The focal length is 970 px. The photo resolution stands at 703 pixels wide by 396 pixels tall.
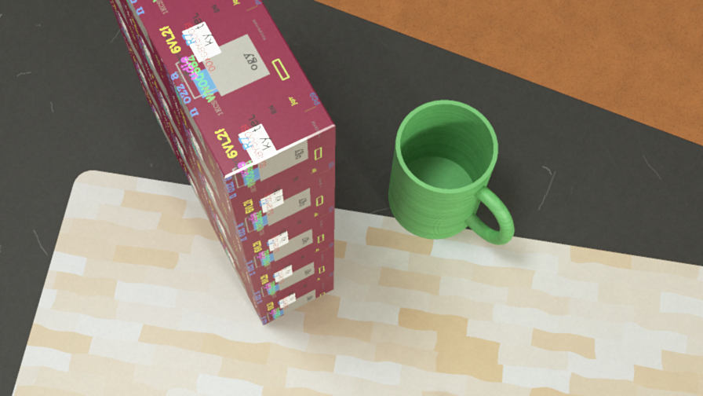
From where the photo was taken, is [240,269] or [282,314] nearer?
[240,269]

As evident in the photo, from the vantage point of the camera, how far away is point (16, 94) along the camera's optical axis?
78.8cm

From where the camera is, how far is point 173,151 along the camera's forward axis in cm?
76.5

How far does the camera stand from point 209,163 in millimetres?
503

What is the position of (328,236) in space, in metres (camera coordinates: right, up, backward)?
(-0.015, -0.024, -0.614)

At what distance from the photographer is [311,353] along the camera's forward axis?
71.4cm

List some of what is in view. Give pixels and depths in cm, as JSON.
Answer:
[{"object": "mug", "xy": [446, 162], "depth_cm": 76.9}, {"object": "box", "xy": [243, 139], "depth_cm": 46.7}]

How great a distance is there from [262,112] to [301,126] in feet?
0.068

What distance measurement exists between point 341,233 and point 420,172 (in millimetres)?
80

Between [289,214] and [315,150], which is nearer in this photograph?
[315,150]

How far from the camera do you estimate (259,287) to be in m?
0.636

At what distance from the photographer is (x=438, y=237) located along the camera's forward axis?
29.34 inches

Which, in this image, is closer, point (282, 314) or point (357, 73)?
point (282, 314)

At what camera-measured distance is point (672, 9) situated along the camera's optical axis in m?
1.801

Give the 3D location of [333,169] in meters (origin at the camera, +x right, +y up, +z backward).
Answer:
(-0.010, 0.015, -0.519)

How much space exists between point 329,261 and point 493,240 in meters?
0.128

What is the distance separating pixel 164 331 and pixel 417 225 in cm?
20.4

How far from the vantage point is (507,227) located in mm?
679
